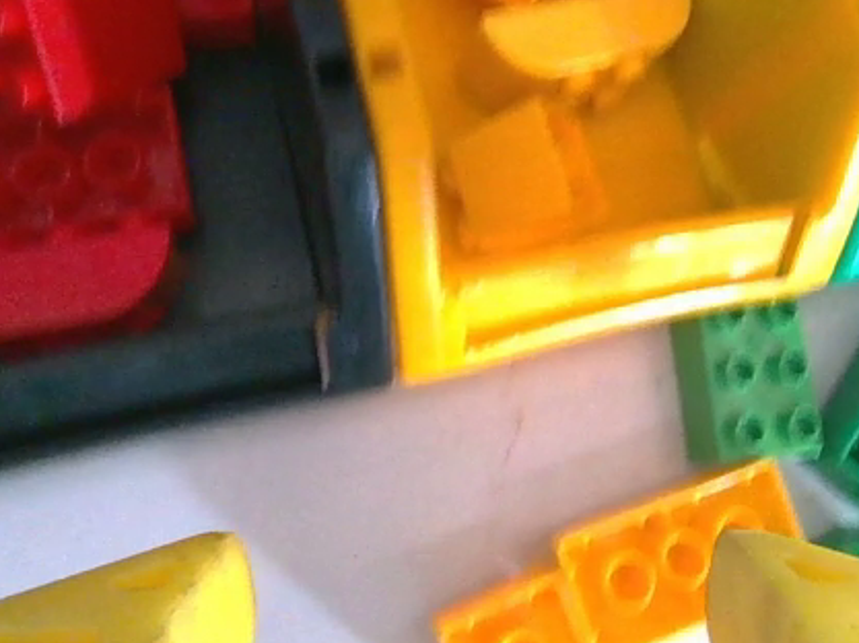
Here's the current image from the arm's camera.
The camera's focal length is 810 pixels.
<question>If the camera had to dodge the yellow container at pixel (734, 159), which way should it dodge, left or right?
A) left
B) right</question>
<answer>A) left</answer>
<question>Which side of the green lego at pixel (742, 361) would you tap to send it away from the middle of the picture, left or right?
A) left
B) right</question>
<answer>A) left</answer>
<question>Were the photo reflected across its vertical midline, where would the green lego at pixel (742, 361) end up, left or right?
A) left
B) right</question>
<answer>A) left</answer>
<question>If you cut the photo in half but wanted to keep the part of the black container at pixel (281, 316), which half would you keep, left or right?
A) left
B) right</question>
<answer>A) left</answer>
<question>If someone accidentally deleted half the image and the part of the black container at pixel (281, 316) vanished, which half went, left or right?
A) left
B) right</question>
<answer>A) left</answer>
